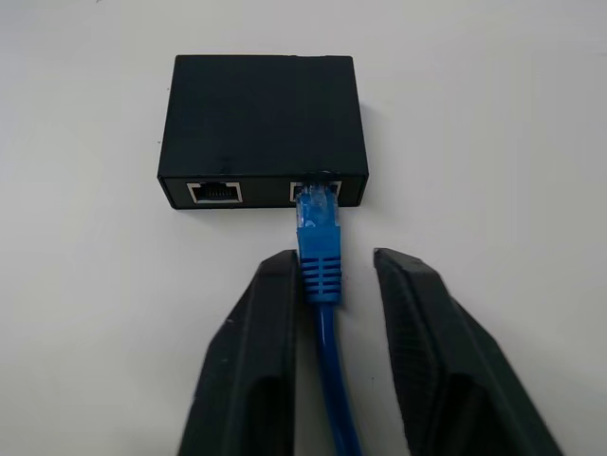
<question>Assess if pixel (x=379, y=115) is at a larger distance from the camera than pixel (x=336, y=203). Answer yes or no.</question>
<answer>Yes</answer>
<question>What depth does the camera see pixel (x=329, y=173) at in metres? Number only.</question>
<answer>0.099</answer>
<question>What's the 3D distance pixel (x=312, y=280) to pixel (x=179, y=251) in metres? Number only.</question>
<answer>0.042</answer>
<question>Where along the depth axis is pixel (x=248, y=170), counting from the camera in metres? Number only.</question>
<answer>0.098</answer>
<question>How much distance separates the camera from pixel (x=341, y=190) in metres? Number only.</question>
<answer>0.105</answer>
